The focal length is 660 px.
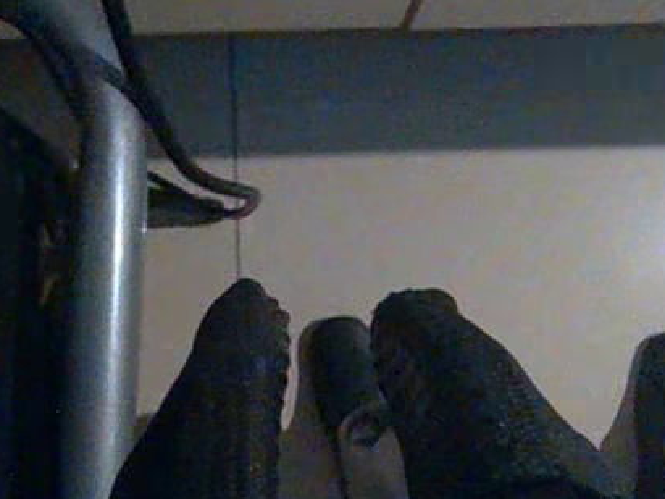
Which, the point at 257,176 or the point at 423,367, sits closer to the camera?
the point at 423,367

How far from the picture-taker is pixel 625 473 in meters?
0.62

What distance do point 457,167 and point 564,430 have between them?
0.59 metres

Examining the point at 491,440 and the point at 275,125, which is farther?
the point at 275,125

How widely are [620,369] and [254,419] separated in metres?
0.65

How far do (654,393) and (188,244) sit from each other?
45.6 cm

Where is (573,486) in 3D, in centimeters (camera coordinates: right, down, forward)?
(2.3, 2.3, 6.3)

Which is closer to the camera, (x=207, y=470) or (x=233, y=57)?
(x=207, y=470)

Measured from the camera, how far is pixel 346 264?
0.63 meters

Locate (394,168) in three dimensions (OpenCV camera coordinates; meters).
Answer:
(0.058, -0.076, 0.634)

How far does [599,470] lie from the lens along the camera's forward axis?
6.6cm

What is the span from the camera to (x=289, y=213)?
0.62 m

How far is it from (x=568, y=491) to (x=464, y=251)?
0.58 meters

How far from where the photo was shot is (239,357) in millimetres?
78

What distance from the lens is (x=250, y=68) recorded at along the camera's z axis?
624 mm

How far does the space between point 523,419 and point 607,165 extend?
642mm

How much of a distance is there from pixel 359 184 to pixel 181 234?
17.7 centimetres

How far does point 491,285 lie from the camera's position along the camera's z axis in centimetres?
63.9

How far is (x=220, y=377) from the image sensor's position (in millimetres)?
74

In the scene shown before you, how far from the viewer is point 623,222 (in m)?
0.65

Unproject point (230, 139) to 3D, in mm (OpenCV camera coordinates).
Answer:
(-99, -104, 619)
